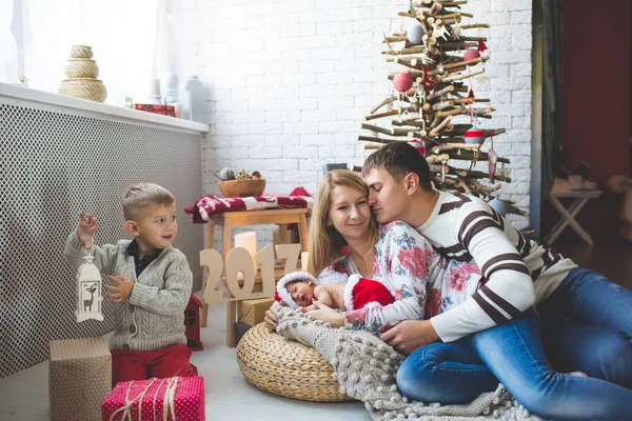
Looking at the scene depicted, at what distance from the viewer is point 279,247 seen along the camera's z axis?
2652 mm

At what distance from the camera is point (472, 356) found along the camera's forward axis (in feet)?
6.16

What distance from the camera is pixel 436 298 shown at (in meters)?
1.97

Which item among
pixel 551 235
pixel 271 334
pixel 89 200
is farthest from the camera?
pixel 551 235

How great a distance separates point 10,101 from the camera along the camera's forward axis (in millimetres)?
2168

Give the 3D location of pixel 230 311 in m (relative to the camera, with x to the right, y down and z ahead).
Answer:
(-0.38, 0.45, 2.62)

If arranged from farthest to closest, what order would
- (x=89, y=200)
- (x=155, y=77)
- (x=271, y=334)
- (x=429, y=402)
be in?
(x=155, y=77) → (x=89, y=200) → (x=271, y=334) → (x=429, y=402)

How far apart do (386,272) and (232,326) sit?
0.93 meters

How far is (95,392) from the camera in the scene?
1.77m

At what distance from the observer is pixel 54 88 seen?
2812 millimetres

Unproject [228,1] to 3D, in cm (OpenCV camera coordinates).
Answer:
(-59, -141, 398)

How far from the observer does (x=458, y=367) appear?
1782mm

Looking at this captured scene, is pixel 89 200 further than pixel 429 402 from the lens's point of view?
Yes

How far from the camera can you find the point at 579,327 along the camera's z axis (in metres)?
1.87

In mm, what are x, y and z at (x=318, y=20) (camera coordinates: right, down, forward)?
(17, -1241, 3852)

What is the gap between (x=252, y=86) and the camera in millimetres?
4004

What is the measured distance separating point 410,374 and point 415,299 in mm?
226

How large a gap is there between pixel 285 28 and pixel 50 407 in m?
2.83

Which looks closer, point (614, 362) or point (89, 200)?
point (614, 362)

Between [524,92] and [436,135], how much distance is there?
1.06m

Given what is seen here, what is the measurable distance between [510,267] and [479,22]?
7.81 feet

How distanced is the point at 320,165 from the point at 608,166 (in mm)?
3858
